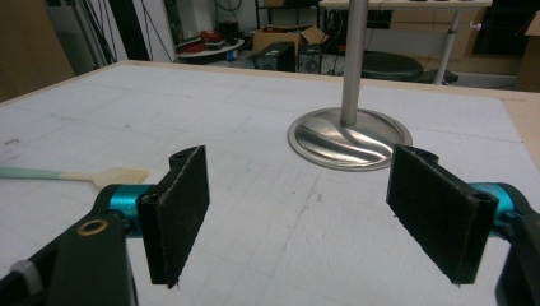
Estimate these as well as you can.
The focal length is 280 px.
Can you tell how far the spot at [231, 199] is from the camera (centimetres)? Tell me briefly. It's roughly 26.0cm from the lens.
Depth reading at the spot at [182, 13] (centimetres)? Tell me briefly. Close to 301.2cm.
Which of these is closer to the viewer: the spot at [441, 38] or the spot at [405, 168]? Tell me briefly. I'd say the spot at [405, 168].
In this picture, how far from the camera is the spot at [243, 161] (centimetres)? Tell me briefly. About 30.9cm.
